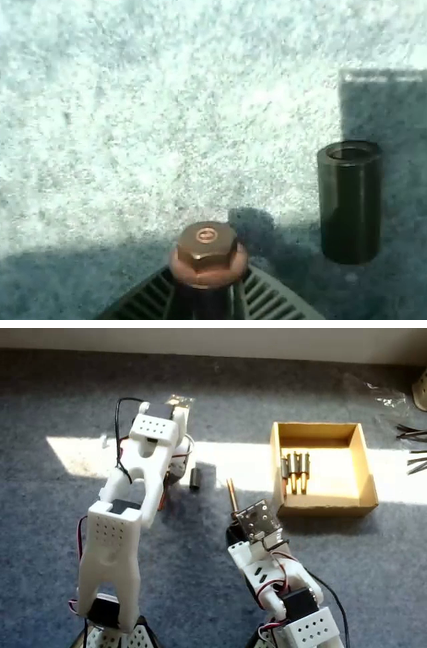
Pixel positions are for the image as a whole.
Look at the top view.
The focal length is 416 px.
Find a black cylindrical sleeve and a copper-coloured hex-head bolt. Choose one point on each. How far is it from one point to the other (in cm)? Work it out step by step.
Black cylindrical sleeve: pixel (349, 201), depth ≈ 11.3 cm
Copper-coloured hex-head bolt: pixel (206, 250), depth ≈ 11.2 cm
Difference in the image plane ≈ 4.1 cm
Depth difference = 11.3 - 11.2 = 0.1 cm
Straight-line distance = √(difference in the image plane² + depth difference²) = √(4.1² + 0.1²) = 4.1 cm
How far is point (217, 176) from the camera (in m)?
0.127
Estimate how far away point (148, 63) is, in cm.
11.1
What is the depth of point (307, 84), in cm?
11.1
